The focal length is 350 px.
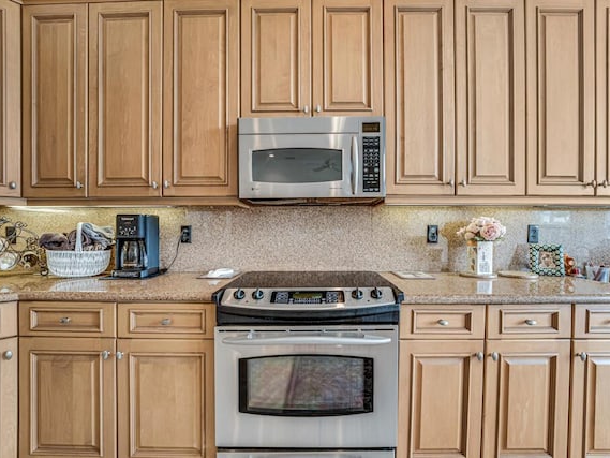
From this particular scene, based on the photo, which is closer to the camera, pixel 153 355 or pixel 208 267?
pixel 153 355

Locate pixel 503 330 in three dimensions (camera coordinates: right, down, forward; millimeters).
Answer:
(832, 427, 1472)

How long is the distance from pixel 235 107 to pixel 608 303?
1915 millimetres

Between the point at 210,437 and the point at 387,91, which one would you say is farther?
the point at 387,91

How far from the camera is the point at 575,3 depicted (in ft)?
5.82

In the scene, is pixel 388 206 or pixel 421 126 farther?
pixel 388 206

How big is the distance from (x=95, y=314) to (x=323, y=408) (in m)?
1.04

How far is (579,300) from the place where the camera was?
1.46m

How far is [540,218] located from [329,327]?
5.05 ft

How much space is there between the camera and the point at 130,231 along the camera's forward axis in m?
1.85

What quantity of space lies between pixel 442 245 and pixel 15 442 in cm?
230

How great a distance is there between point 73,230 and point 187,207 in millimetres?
677

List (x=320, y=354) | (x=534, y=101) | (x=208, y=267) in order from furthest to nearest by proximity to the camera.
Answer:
(x=208, y=267) > (x=534, y=101) > (x=320, y=354)

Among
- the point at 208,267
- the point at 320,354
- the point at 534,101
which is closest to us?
the point at 320,354

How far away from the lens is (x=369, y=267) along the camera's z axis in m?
2.14

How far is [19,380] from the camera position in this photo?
155cm

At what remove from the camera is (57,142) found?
189cm

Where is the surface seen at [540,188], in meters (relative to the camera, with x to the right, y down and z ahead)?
(1.21, -0.21, 1.79)

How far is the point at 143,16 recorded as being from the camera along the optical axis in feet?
6.09

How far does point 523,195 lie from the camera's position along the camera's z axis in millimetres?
1811

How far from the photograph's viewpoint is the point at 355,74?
1805 millimetres

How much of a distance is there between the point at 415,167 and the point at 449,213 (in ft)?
1.67

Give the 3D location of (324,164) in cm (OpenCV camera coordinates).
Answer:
(10, -32, 176)
